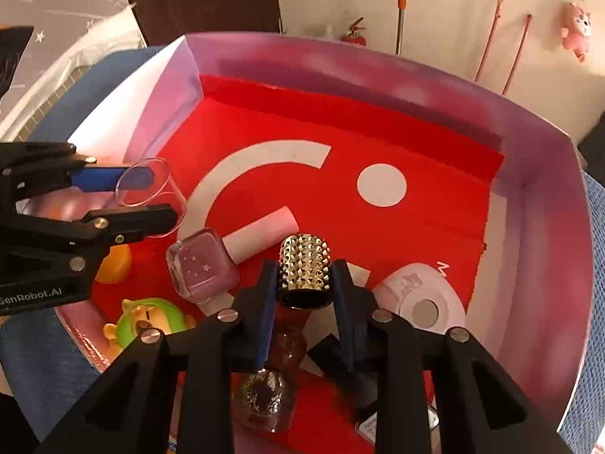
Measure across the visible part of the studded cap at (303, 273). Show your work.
Real size ~ 3.4 cm
Edge pixels: (303, 234), (303, 309)
Apparent size = 309 - 234 = 75 px
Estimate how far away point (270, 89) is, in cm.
18.3
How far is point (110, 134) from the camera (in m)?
0.159
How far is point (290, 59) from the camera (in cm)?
16.5
